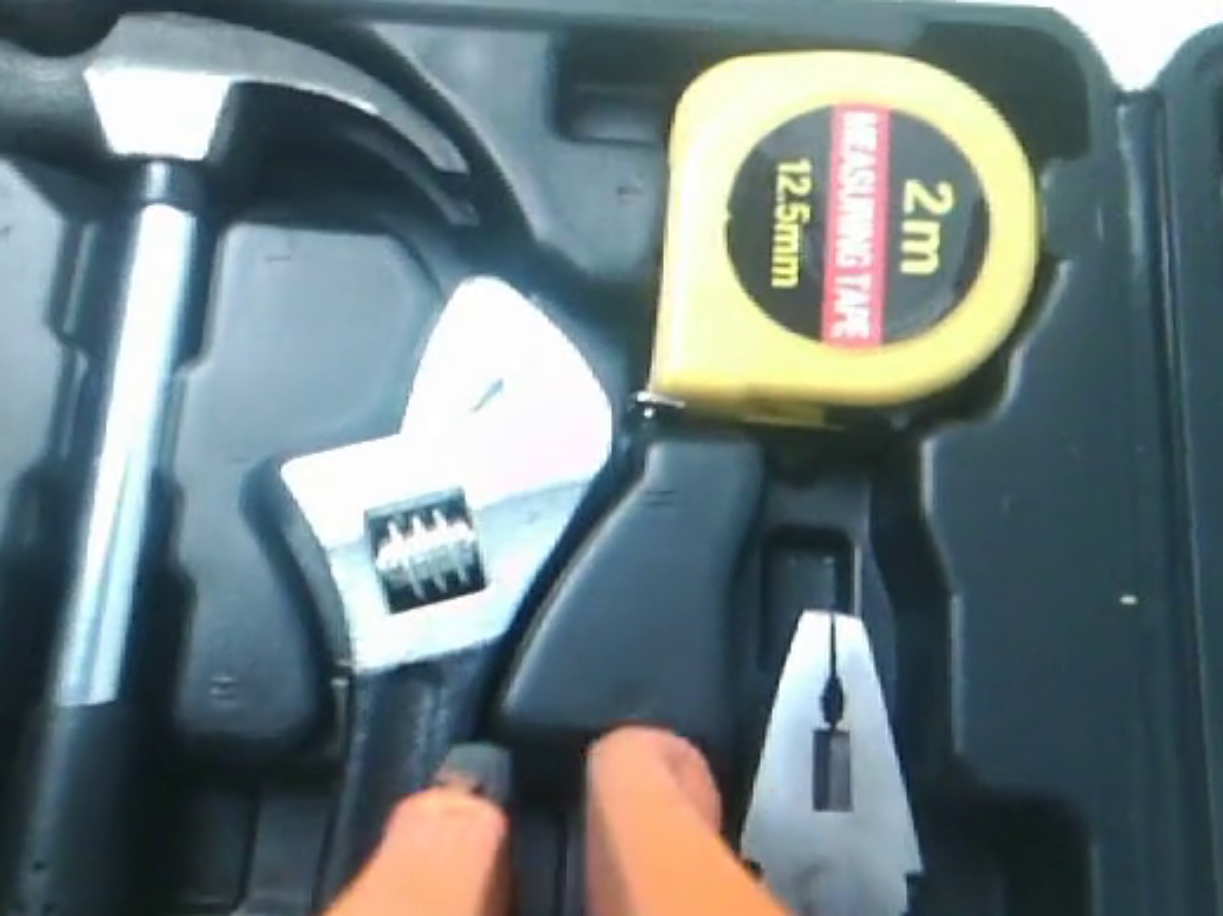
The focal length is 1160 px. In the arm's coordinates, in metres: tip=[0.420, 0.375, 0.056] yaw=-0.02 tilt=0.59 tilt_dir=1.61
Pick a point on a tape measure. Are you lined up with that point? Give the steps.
Tape measure: pixel (858, 237)
Where the gripper would land: (561, 821)
Offset right in the image ≈ 0.043 m
Offset up in the image ≈ 0.084 m
Image right, in the arm's axes = (cos(yaw), sin(yaw)) = (cos(-0.02), sin(-0.02)) = (1.000, -0.020)
Image up, in the arm's axes = (-sin(yaw), cos(yaw)) = (0.020, 1.000)
Move = offset right · image right + offset up · image up = 0.043 · (1.000, -0.020) + 0.084 · (0.020, 1.000) = (0.045, 0.083) m
Goal = tip + move = (0.420, 0.375) + (0.045, 0.083) = (0.465, 0.458) m
Length of the move = √(0.045² + 0.083²) = 0.094 m
Lined up (within 0.02 m)? 0.094 ≥ 0.02, so no
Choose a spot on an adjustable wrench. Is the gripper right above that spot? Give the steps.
Adjustable wrench: pixel (426, 553)
Where the gripper would land: (561, 821)
Offset right in the image ≈ -0.020 m
Offset up in the image ≈ 0.037 m
Image right, in the arm's axes = (cos(yaw), sin(yaw)) = (cos(-0.02), sin(-0.02)) = (1.000, -0.020)
Image up, in the arm's axes = (-sin(yaw), cos(yaw)) = (0.020, 1.000)
Move = offset right · image right + offset up · image up = -0.020 · (1.000, -0.020) + 0.037 · (0.020, 1.000) = (-0.019, 0.037) m
Goal = tip + move = (0.420, 0.375) + (-0.019, 0.037) = (0.401, 0.412) m
Length of the move = √((-0.019)² + 0.037²) = 0.042 m
Lined up (within 0.02 m)? 0.042 ≥ 0.02, so no
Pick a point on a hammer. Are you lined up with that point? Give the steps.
Hammer: pixel (159, 423)
Where the gripper would land: (561, 821)
Offset right in the image ≈ -0.058 m
Offset up in the image ≈ 0.055 m
Image right, in the arm's axes = (cos(yaw), sin(yaw)) = (cos(-0.02), sin(-0.02)) = (1.000, -0.020)
Image up, in the arm's axes = (-sin(yaw), cos(yaw)) = (0.020, 1.000)
Move = offset right · image right + offset up · image up = -0.058 · (1.000, -0.020) + 0.055 · (0.020, 1.000) = (-0.057, 0.056) m
Goal = tip + move = (0.420, 0.375) + (-0.057, 0.056) = (0.363, 0.431) m
Length of the move = √((-0.057)² + 0.056²) = 0.080 m
Lined up (within 0.02 m)? 0.080 ≥ 0.02, so no
